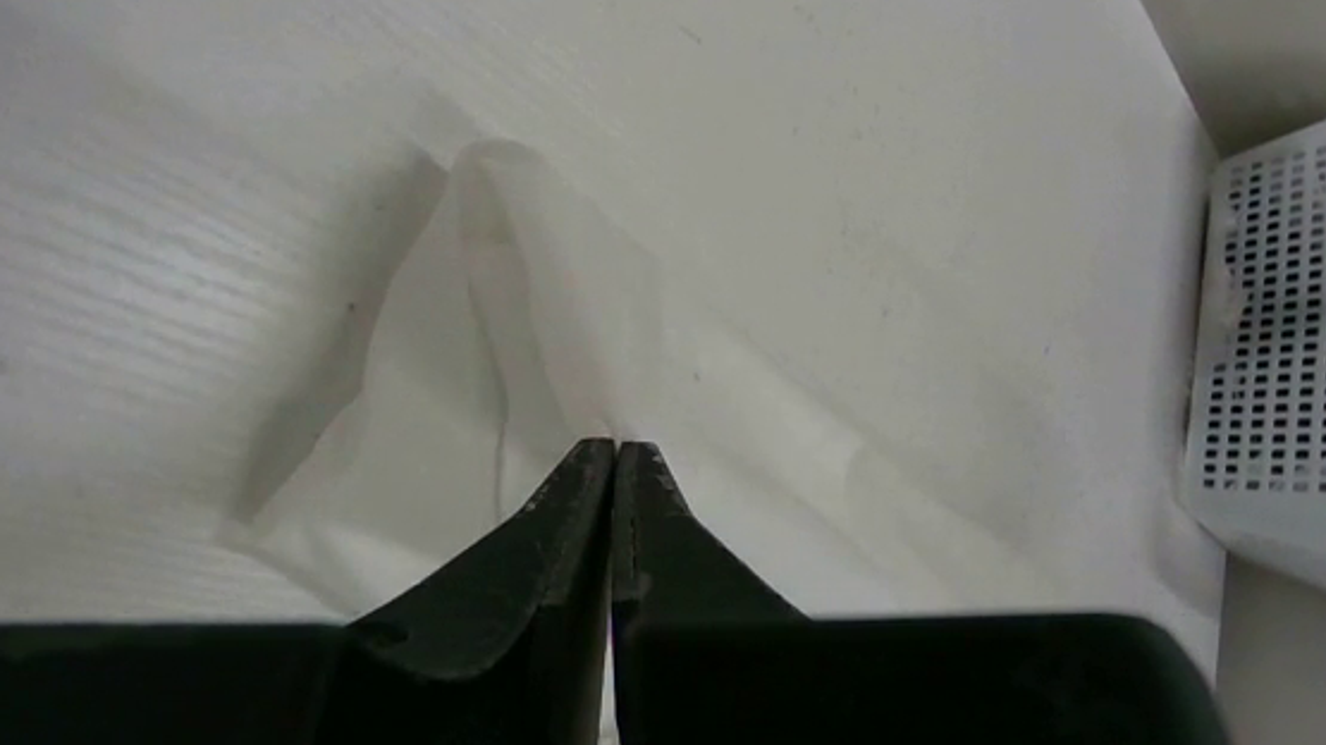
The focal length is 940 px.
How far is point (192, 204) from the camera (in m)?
0.18
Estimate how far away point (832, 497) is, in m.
0.34
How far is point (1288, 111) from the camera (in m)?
0.69
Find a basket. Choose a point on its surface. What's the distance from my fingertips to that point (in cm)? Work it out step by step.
Where the fingertips would meet: at (612, 463), depth ≈ 14.9 cm
Basket: at (1277, 399), depth ≈ 60.5 cm
Forward = object depth - fingertip depth = 60.5 - 14.9 = 45.6 cm
Right of the fingertips ≈ 42.1 cm
Down from the fingertips ≈ 1.0 cm
Total distance = sqrt(forward^2 + right^2 + down^2) = sqrt(45.6^2 + 42.1^2 + 1.0^2) = 62.1 cm
